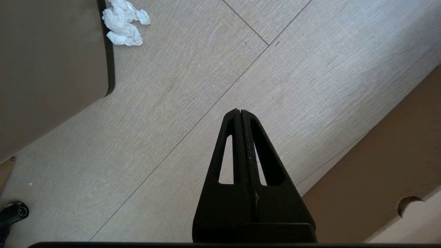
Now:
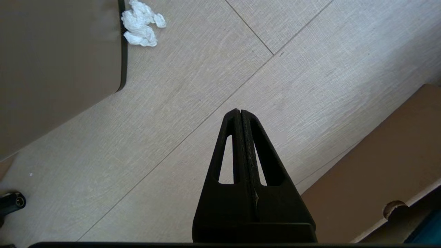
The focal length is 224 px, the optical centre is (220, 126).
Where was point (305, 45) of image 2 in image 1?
[302, 32]
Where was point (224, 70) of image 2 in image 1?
[216, 65]
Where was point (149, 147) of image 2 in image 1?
[146, 150]
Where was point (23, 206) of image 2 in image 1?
[26, 215]
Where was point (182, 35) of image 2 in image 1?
[169, 30]
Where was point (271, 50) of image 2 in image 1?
[266, 40]
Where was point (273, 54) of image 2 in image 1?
[268, 44]
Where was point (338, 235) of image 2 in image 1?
[348, 234]
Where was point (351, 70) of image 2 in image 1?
[355, 56]
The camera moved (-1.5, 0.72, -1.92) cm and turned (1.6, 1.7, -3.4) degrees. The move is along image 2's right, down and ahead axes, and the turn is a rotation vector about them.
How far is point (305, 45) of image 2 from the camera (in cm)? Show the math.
Match in image 1: (302, 32)
Lens distortion: small
Corrected for the turn = (302, 32) rotated by (-1.6, -1.7, 3.4) degrees = (299, 45)
Shift in x = 299 - 305 = -6 px, too small to triangulate
Depth by eye ≈ 30.1 cm
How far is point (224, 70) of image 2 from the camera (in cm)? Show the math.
Match in image 1: (216, 65)
Lens distortion: small
Corrected for the turn = (216, 65) rotated by (-1.6, -1.7, 3.4) degrees = (213, 71)
Shift in x = 213 - 224 = -11 px
Pixels from centre = 213 - 220 = -7 px
Depth = (focal length * move right - pixels from centre * move ahead) / shift = (224 * (-1.5) - (-7) * (-1.92)) / (-11) = (-336 - 13.44) / (-11) = -349.44 / (-11) = 31.8 cm
